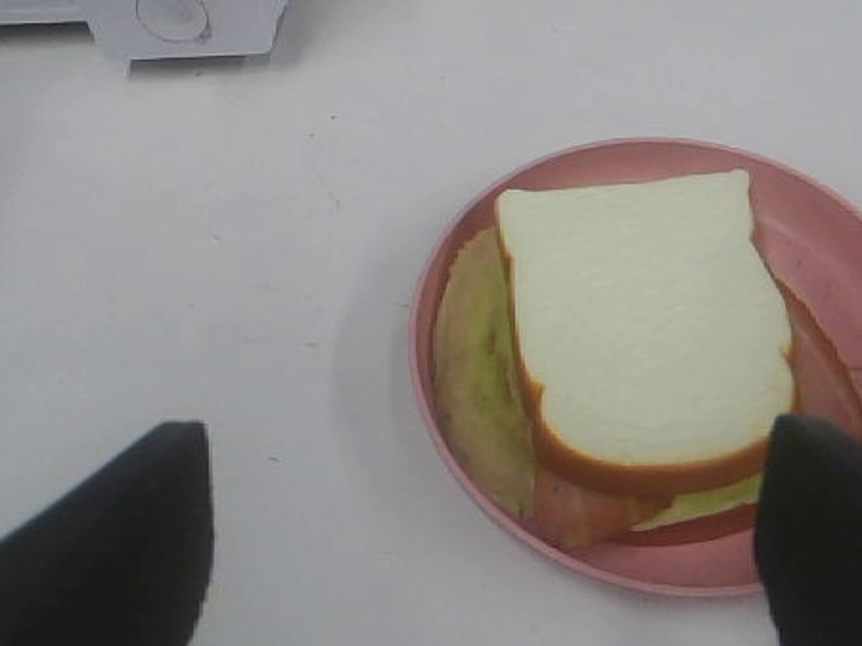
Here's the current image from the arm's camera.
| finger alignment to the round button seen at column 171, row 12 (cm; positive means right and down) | (-15, 0) |
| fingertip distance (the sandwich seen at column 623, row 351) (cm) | 24 |
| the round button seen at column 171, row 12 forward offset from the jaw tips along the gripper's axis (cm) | 41 |
